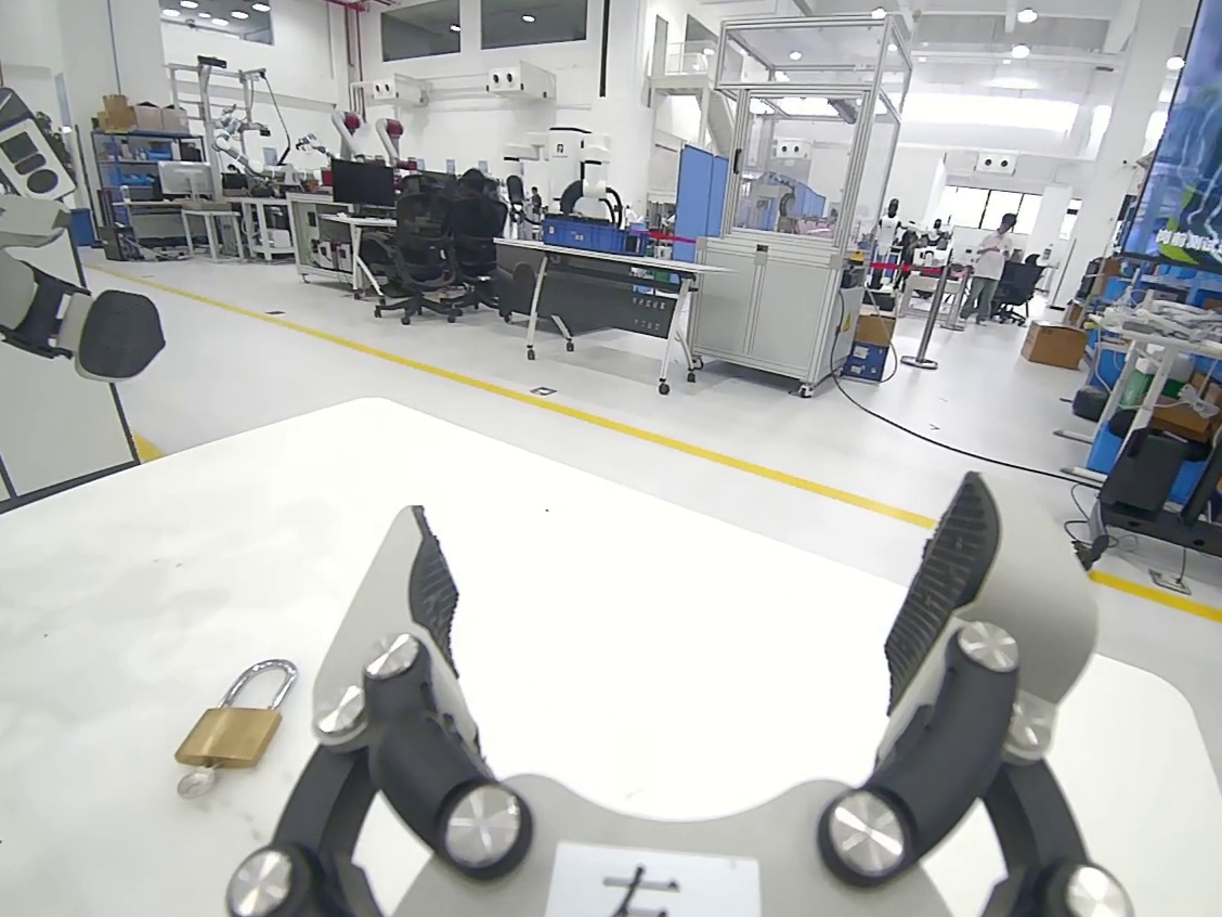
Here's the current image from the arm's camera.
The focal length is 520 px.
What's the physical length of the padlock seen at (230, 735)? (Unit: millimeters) It measures roughly 77mm.
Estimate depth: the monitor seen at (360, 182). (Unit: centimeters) 451.9cm, roughly.
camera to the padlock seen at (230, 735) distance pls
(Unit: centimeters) Depth: 28.4cm.
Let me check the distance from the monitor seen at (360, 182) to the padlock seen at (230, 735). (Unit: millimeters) I'd say 5727mm.
